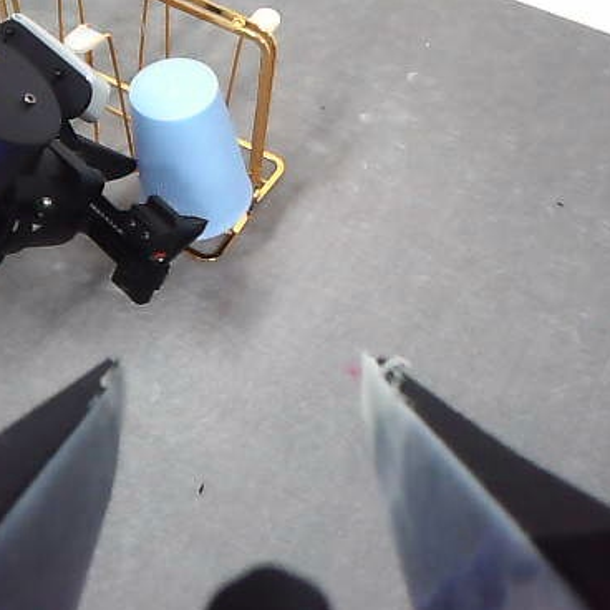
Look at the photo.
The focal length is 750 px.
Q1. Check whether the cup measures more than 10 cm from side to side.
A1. no

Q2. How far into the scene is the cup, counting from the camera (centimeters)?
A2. 46.1 cm

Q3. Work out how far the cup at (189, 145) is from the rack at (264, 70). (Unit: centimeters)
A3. 7.4 cm

